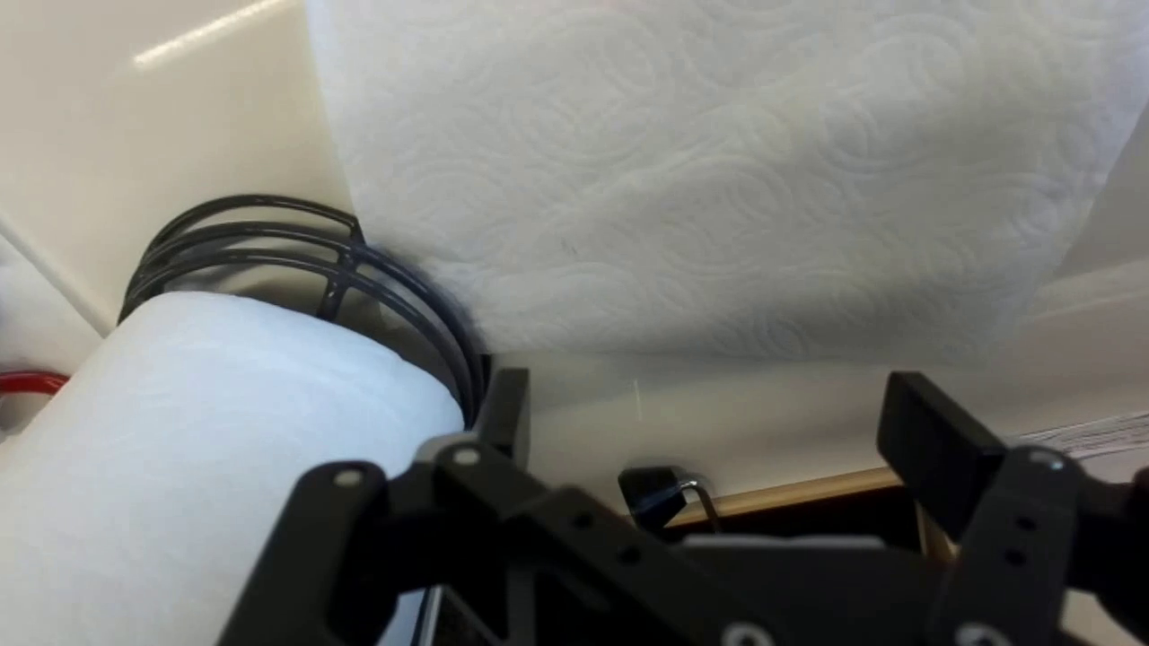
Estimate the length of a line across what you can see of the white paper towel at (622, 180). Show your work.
Actual size ≈ 28.8 cm
Edge pixels: (348, 180), (1104, 180)
Size in pixels = 1104 − 348 = 756 px
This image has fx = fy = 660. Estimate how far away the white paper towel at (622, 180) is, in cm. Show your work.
Distance = focal length × actual size / size in pixels = 660 × 28.8 / 756 = 25.1 cm
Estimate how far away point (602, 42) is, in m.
0.224
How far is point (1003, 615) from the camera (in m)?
0.071
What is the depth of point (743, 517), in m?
0.378
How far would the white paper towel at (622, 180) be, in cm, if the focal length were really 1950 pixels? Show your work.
Distance = focal length × actual size / size in pixels = 1950 × 28.8 / 756 = 74.3 cm
